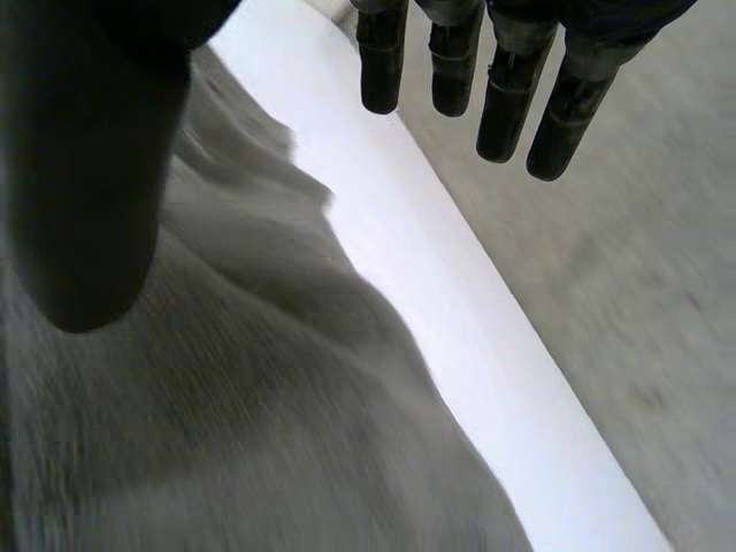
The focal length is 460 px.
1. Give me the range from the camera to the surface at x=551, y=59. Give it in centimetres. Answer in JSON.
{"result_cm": 57.2}
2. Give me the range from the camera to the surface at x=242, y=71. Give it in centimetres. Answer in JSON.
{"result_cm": 40.8}
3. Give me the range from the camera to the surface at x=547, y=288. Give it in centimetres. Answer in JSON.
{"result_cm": 59.6}
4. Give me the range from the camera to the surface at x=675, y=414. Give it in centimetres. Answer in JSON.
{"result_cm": 52.5}
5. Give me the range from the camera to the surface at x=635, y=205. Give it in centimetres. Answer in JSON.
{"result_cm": 53.2}
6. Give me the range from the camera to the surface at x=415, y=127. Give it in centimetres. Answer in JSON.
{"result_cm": 68.6}
